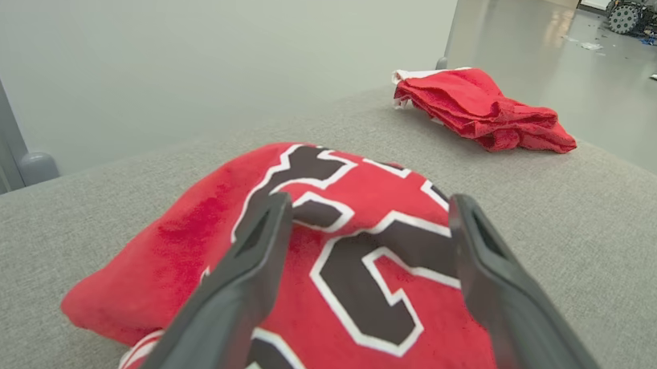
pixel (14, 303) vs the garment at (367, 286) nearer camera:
The garment at (367, 286)
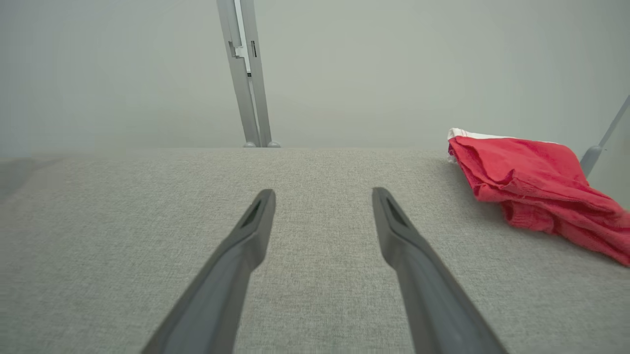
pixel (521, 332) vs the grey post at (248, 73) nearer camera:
Pixel (521, 332)
